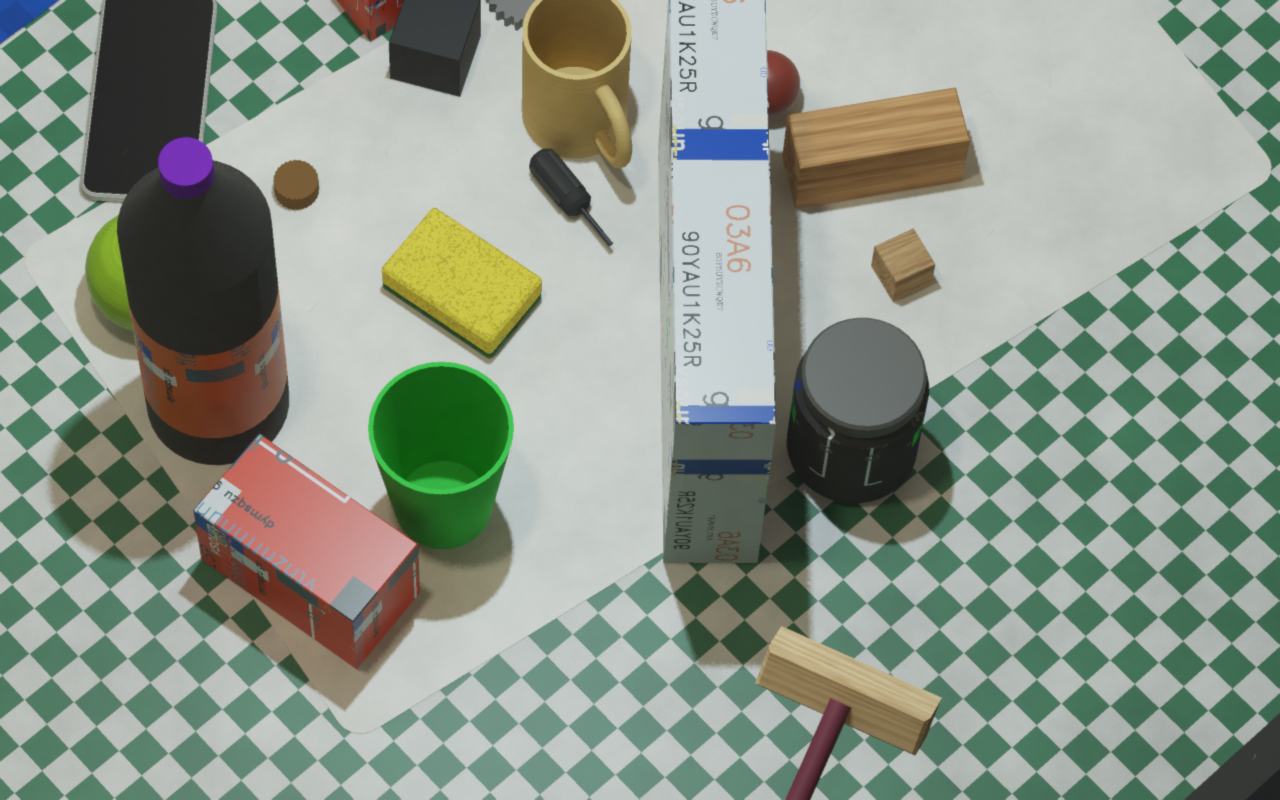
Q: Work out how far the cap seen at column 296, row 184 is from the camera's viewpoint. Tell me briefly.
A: Around 2.77 m.
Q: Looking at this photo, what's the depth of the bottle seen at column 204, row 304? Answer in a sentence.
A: Its depth is about 2.50 m.
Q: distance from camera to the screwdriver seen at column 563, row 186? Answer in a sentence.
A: It's 2.77 m away.
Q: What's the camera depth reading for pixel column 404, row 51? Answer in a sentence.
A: It's 2.78 m away.
